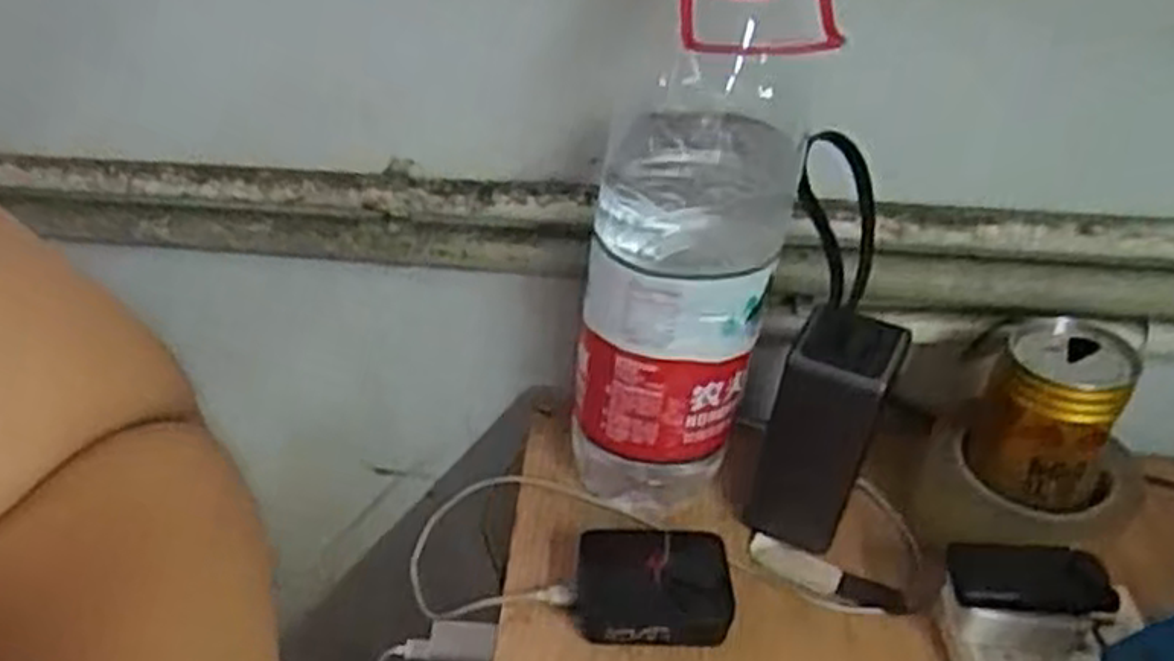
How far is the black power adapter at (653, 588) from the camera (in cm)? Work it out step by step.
Endpoints: (573, 590), (734, 590)
Actual size ≈ 8.4 cm
Apparent size = 734 - 573 = 161 px
Focal length ≈ 1060 px
Distance from the camera = focal length * actual size / apparent size = 1060 * 8.4 / 161 = 55.3 cm
